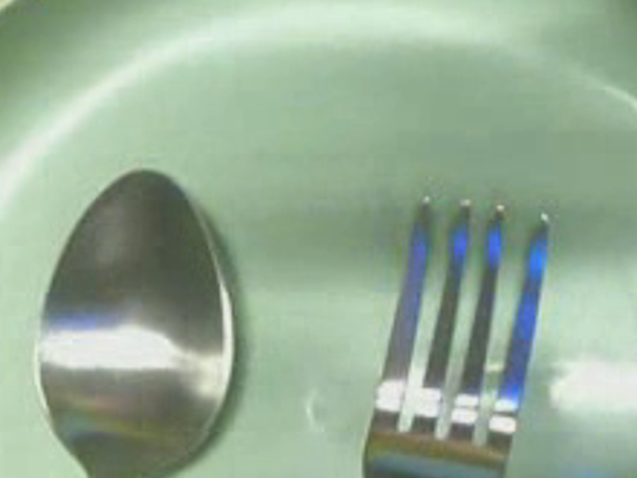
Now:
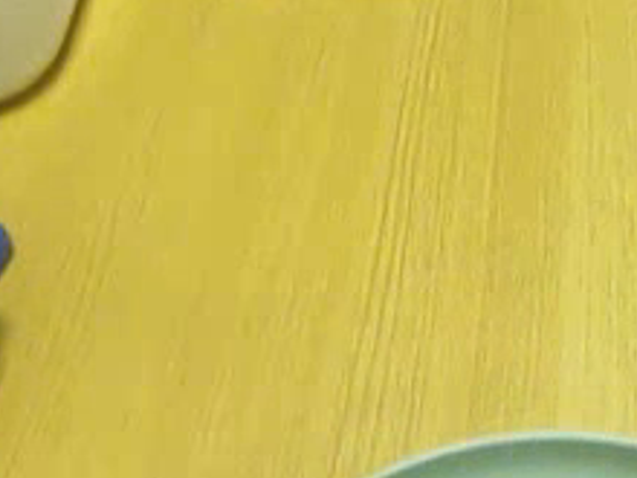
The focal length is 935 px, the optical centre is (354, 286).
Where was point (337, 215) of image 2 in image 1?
out of view
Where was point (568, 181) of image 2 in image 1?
out of view
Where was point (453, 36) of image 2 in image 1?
out of view
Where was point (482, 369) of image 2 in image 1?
out of view
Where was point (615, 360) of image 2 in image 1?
out of view
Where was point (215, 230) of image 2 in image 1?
out of view
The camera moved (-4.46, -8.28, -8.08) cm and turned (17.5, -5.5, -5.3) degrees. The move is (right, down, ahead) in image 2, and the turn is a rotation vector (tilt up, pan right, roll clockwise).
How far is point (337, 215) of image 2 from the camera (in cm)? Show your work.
In image 1: out of view, so can't triangulate
Estimated depth: about 37.1 cm
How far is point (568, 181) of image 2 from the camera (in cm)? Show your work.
In image 1: out of view, so can't triangulate
Estimated depth: about 35.8 cm
